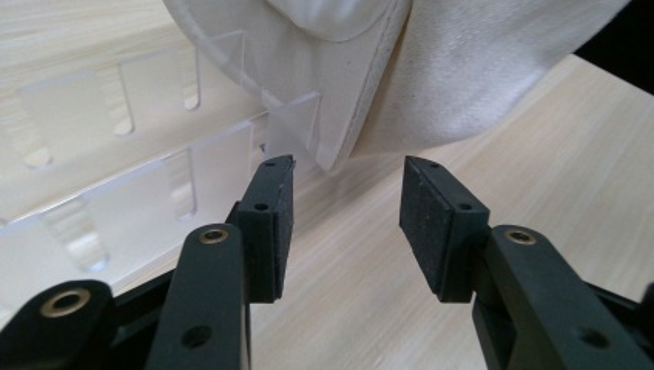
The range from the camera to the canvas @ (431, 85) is 13.3 centimeters.
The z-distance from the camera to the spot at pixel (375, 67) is 13.3 centimeters.
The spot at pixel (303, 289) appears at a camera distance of 17.4 centimeters.
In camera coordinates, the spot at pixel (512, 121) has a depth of 29.4 centimeters.
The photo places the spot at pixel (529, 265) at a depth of 6.4 centimeters.
